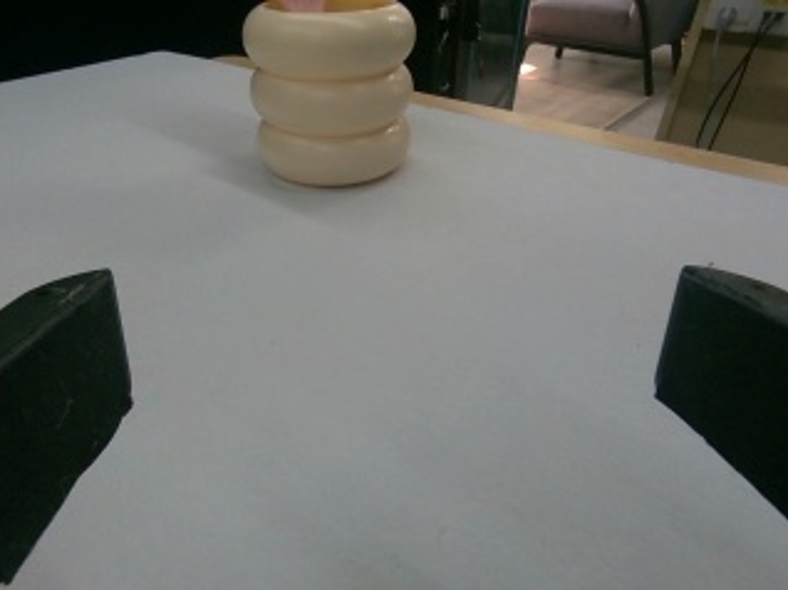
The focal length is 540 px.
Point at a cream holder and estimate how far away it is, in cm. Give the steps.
Location: (330, 80)
Edges: (252, 96), (411, 93)
Apparent size = sqrt((411 - 252)**2 + (96 - 93)**2) = 159 px
Physical size ~ 9.6 cm
Distance from the camera = focal length * physical size / apparent size = 540 * 9.6 / 159 = 32.6 cm
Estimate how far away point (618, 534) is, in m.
0.15
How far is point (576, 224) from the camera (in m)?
0.30
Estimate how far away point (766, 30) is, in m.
1.18
